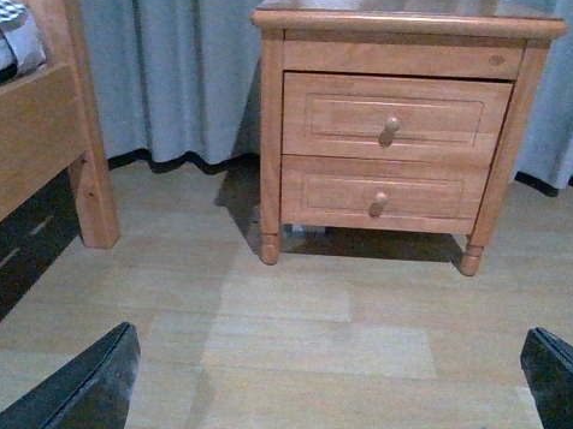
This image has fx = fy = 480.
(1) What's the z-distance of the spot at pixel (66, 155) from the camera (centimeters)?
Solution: Its depth is about 81 cm.
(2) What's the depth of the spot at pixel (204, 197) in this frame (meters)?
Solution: 1.25 m.
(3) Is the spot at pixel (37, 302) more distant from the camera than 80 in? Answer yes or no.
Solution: No.
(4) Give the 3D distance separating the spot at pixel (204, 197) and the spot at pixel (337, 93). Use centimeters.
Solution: roughly 55 cm
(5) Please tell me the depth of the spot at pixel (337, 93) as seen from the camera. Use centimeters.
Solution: The camera is 82 cm from the spot at pixel (337, 93).
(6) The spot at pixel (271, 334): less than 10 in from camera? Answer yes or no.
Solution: No.
